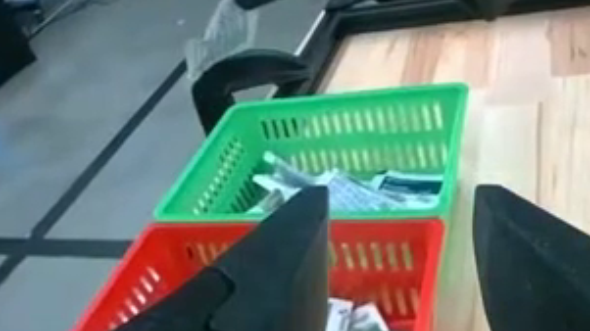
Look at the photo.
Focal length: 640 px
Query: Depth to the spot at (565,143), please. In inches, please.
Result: 15 in or so.
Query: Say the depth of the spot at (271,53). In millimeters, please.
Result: About 493 mm.
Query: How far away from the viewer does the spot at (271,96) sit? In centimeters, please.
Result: Close to 50 cm.
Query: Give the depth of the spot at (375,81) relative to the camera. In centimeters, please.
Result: 50 cm or so.
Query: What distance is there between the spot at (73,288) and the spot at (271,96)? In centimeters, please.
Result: Roughly 148 cm in a straight line.
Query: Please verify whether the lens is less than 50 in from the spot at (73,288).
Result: Nope
